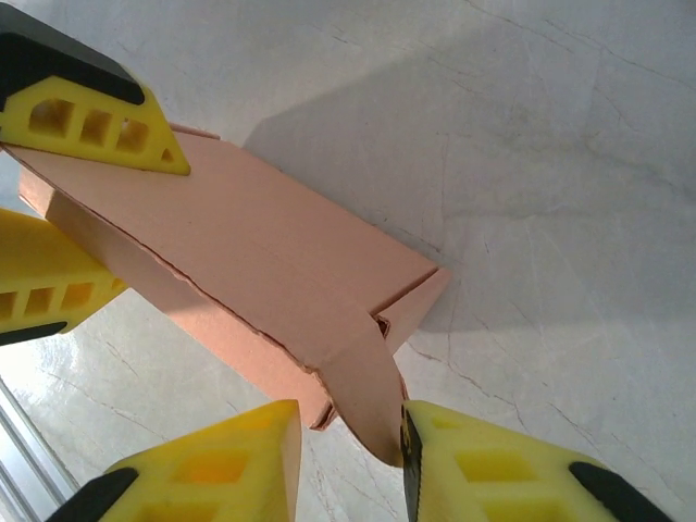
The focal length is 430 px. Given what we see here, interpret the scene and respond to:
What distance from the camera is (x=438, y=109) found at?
0.706 ft

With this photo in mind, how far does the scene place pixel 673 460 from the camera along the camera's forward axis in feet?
0.600

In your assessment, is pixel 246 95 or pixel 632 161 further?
pixel 246 95

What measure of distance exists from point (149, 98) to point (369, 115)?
4.90 inches

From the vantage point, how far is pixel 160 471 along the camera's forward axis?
0.064 meters

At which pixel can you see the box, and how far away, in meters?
(240, 250), 0.116 meters

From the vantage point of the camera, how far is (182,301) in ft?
0.438

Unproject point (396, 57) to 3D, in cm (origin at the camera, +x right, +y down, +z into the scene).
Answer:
(2.8, -10.7, 22.2)

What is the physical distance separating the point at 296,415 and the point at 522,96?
187 millimetres

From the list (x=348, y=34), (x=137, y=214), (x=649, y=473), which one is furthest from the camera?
(x=348, y=34)

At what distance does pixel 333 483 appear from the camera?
23.2cm

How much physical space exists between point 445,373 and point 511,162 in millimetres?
108

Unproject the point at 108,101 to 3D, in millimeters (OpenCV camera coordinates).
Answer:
(-67, -46, 121)

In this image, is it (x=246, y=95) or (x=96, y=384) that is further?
(x=96, y=384)

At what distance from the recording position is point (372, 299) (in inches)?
5.10

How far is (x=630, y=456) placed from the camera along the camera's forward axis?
18.8 cm

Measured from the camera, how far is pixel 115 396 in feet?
0.921
